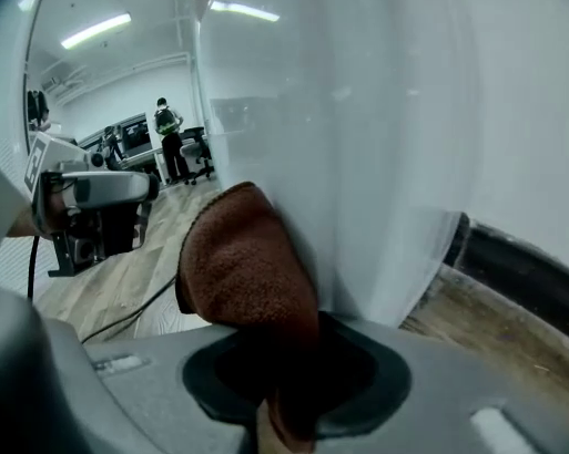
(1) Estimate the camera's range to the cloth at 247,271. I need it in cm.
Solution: About 8.9 centimeters
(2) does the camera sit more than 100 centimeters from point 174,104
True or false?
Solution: True
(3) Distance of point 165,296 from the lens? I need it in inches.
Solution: About 11.7 inches
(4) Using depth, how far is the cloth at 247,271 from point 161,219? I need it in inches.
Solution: About 39.1 inches
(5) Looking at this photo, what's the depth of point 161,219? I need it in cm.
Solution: About 82.7 centimeters
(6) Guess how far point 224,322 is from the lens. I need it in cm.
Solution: About 8.4 centimeters
